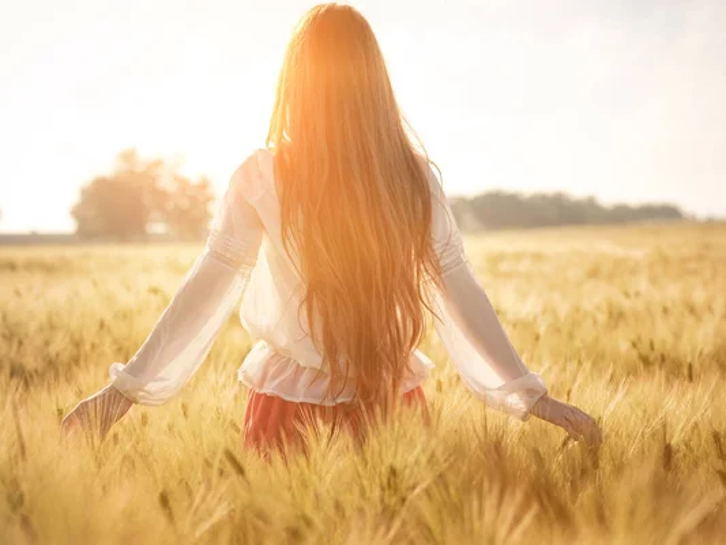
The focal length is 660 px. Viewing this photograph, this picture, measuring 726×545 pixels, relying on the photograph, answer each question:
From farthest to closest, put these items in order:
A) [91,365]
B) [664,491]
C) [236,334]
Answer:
[236,334]
[91,365]
[664,491]

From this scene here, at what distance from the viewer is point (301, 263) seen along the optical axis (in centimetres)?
162

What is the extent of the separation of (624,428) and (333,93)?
1.07m

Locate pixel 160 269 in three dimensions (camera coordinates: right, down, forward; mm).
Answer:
(-2744, -46, 8831)

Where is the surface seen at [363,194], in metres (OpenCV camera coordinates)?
(0.00, -0.19, 1.62)

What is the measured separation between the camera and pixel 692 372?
2384 mm

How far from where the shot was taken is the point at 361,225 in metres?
1.63

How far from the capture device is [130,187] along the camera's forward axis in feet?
164

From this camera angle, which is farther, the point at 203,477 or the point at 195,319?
the point at 195,319

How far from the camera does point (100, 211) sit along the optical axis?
160 feet

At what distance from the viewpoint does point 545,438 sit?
4.88 feet

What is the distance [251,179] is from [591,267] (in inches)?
302

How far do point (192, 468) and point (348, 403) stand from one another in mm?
480

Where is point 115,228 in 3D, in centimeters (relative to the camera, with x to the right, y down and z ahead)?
(-1853, -331, 4878)

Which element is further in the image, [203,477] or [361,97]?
[361,97]

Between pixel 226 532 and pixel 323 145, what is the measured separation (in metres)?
0.94

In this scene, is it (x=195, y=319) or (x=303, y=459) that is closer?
(x=303, y=459)

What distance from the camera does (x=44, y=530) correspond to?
1014 mm

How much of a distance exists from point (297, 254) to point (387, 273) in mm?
232

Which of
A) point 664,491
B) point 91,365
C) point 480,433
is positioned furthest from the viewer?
point 91,365

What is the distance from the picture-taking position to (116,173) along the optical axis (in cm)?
5193

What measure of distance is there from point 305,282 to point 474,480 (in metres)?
0.66

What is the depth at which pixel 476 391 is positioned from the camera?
1.76 meters
